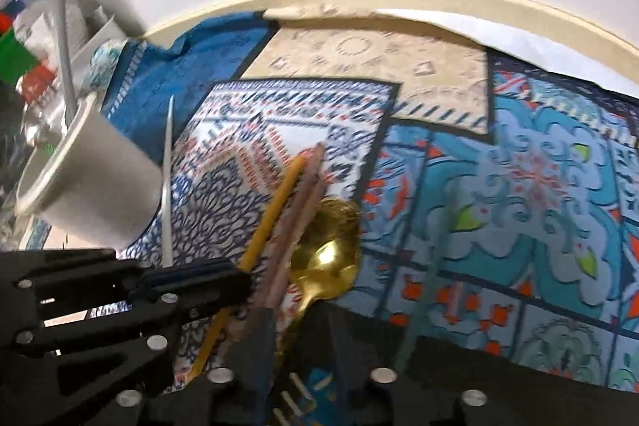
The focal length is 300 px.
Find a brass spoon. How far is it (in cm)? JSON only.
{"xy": [325, 258], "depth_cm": 13.6}
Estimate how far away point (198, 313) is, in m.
0.122
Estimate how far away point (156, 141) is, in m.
0.249
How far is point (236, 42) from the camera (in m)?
0.278
